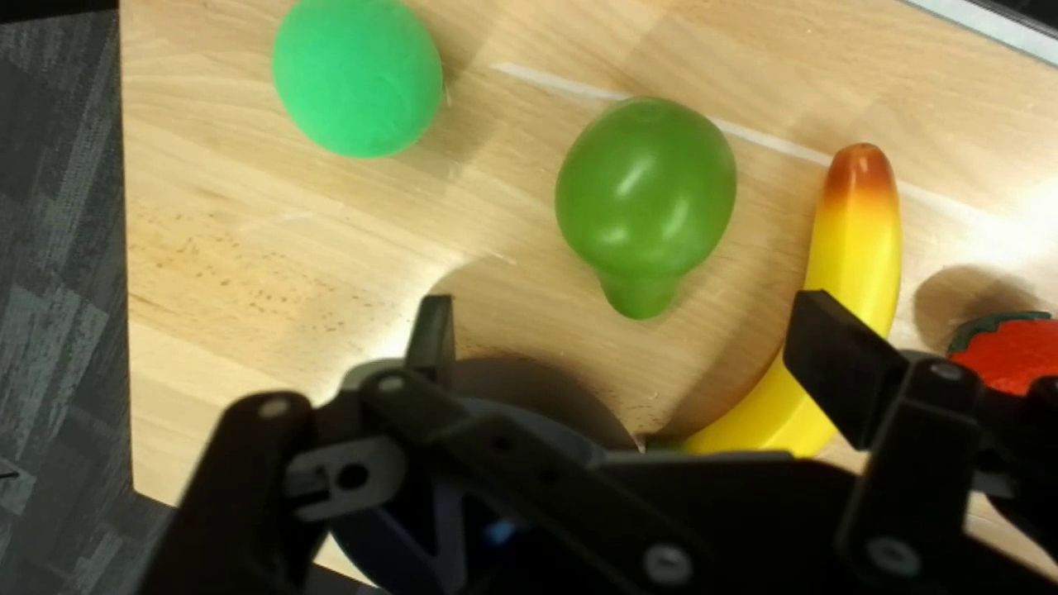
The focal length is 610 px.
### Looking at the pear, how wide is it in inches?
2.4 inches

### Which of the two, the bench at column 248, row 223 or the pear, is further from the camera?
the bench

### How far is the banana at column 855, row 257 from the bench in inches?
10.8 inches

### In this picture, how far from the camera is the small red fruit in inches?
9.0 inches

